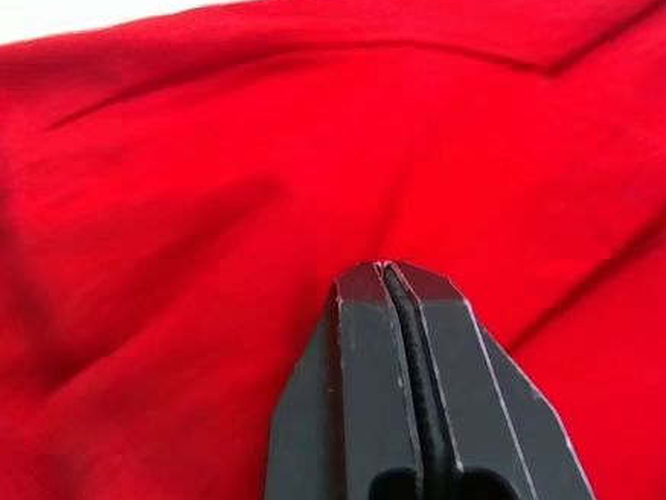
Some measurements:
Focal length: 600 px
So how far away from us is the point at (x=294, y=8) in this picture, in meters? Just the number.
0.128
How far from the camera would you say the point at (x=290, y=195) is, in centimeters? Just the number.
10.4
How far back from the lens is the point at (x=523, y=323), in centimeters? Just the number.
10.1
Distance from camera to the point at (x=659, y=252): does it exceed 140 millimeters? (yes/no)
no
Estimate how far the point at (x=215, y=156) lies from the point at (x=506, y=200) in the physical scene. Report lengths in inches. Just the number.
2.1
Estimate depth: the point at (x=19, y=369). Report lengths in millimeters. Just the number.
84
